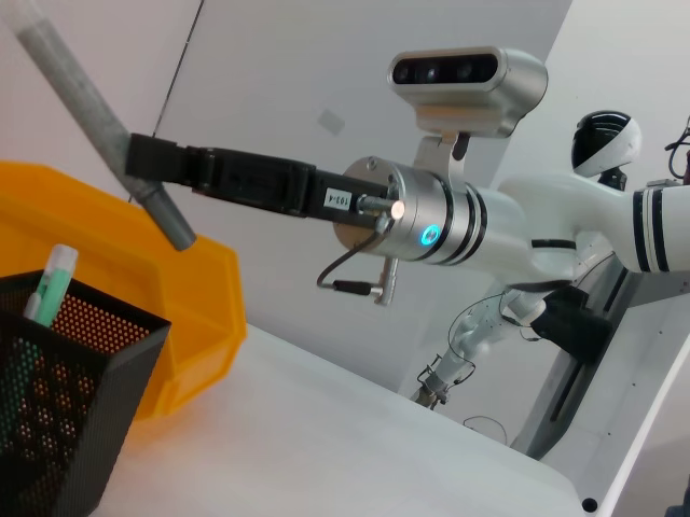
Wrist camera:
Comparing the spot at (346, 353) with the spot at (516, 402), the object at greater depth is the spot at (516, 402).
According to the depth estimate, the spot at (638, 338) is 185 centimetres from the camera.
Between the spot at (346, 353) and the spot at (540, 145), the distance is 180 centimetres.
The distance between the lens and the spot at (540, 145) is 238 centimetres.
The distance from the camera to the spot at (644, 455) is 265 centimetres.
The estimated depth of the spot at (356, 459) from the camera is 54 centimetres.
